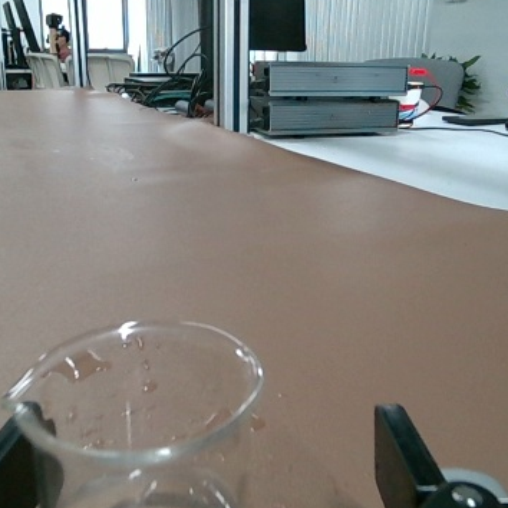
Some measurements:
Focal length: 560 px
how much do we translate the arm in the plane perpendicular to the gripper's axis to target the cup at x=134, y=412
left 2.5 centimetres, down 0.3 centimetres
